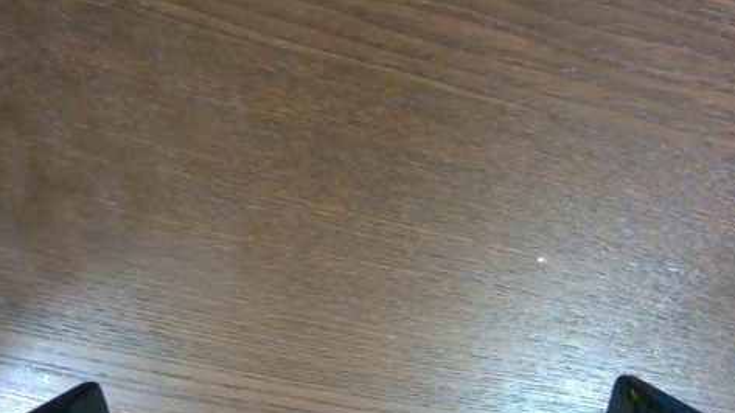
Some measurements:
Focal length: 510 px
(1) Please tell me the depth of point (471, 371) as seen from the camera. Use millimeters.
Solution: About 215 millimeters from the camera.
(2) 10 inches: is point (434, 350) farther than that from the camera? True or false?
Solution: false
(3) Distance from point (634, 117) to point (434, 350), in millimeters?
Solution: I get 118 millimeters.
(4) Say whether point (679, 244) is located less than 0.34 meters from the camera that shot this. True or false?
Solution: true
